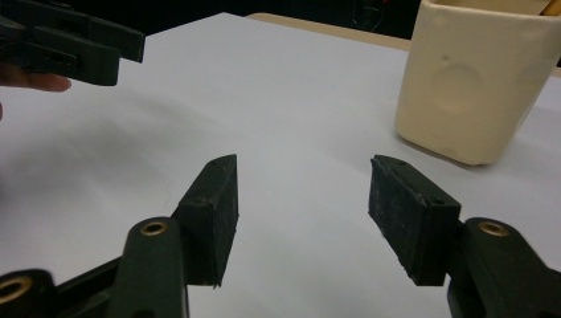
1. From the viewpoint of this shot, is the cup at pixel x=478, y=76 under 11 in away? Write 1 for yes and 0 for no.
1
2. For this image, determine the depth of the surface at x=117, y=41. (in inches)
8.8
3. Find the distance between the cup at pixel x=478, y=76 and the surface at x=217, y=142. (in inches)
8.1
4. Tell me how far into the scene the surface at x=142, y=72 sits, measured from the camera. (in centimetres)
40.5
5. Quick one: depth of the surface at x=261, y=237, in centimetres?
18.7
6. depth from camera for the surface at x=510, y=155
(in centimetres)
22.8
